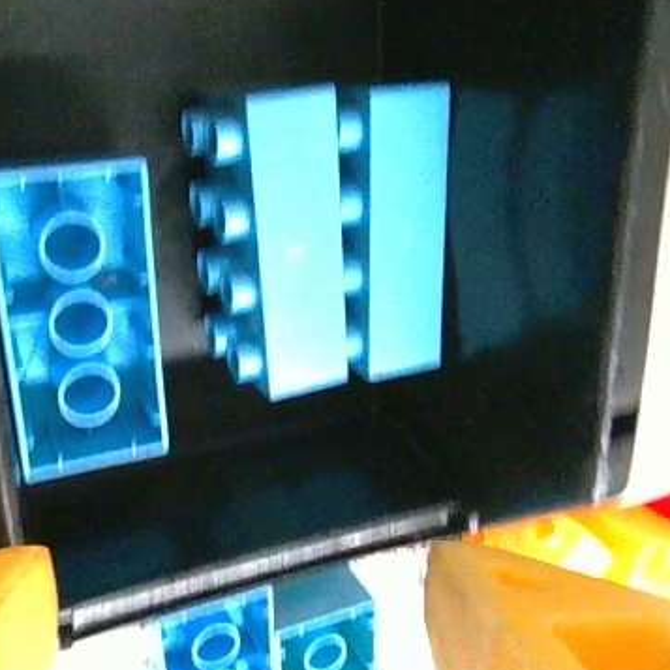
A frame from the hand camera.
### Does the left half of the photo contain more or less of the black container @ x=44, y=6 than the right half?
more

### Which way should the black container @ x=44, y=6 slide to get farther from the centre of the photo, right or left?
left

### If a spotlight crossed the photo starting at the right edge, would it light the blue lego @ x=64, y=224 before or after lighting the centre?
after

